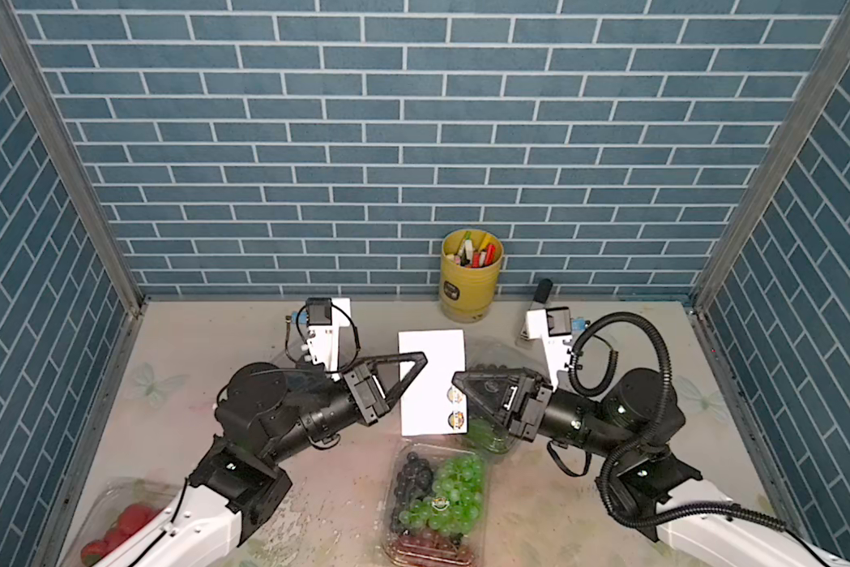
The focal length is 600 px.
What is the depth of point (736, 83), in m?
0.93
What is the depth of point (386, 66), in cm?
90.6
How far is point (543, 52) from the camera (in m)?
0.89
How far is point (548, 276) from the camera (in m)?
1.23
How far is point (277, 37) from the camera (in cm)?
87.6
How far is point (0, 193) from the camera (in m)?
0.86
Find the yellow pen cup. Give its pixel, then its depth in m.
(470, 267), 1.094 m
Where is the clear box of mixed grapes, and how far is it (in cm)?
(437, 495), 87.2 cm
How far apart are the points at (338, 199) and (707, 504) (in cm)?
78.6
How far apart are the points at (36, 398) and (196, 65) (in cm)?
57.3
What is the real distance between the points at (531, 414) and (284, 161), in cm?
65.4
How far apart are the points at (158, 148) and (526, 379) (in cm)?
74.9
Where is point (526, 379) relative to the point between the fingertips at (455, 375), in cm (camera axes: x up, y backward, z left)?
-0.2, 3.1, -7.4
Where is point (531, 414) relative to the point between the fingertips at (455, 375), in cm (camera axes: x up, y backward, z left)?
-3.8, 5.7, -7.3
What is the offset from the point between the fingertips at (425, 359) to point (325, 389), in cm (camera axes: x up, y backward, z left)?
-3.1, 4.5, 10.8
